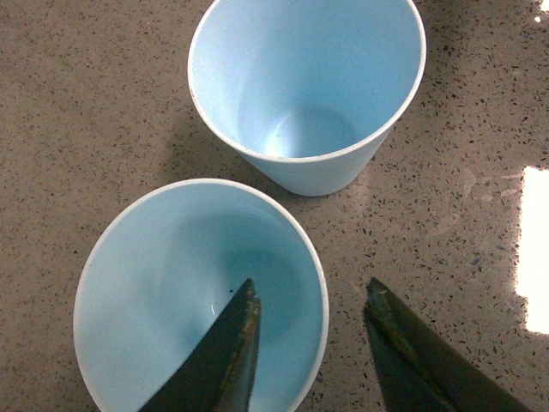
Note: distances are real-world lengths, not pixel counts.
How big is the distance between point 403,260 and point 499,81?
11.3 centimetres

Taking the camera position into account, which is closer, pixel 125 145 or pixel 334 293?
pixel 334 293

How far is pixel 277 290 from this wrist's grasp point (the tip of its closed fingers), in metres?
0.08

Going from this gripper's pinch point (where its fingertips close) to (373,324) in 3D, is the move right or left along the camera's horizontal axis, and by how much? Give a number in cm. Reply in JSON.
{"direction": "right", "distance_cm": 1.7}

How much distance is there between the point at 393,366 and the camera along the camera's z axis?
0.259 ft

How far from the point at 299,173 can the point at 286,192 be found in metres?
0.07

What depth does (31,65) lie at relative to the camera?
23.8 cm

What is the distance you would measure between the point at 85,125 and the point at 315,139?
149mm

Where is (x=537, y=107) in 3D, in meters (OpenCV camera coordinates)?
(0.139, -0.055, 0.179)

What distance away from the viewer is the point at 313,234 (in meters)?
0.18

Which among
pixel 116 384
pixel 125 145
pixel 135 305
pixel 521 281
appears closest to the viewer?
pixel 116 384

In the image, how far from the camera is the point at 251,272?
0.18 metres

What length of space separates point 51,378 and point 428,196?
229 millimetres

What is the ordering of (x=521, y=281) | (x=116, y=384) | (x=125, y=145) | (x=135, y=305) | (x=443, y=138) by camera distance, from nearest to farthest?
(x=116, y=384)
(x=135, y=305)
(x=521, y=281)
(x=443, y=138)
(x=125, y=145)

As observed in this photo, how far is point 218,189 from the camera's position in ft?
0.37

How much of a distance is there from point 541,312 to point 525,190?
5.9cm

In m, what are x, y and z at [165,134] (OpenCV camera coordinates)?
(-0.066, -0.047, 0.209)

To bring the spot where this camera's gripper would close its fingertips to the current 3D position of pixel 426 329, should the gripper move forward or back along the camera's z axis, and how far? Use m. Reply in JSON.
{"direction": "back", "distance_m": 0.026}

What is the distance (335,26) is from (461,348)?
15.6cm

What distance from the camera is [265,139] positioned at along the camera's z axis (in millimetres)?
190

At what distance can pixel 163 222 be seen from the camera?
12.5 centimetres

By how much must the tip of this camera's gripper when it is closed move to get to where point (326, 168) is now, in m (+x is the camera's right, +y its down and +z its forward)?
(0.009, -0.036, 0.015)

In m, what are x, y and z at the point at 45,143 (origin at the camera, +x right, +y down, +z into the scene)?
(-0.150, -0.044, 0.222)

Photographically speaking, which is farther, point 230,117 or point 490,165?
point 490,165

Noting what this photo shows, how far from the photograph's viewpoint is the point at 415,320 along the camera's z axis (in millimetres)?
78

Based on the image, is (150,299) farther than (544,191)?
No

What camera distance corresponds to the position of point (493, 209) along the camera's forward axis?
0.564ft
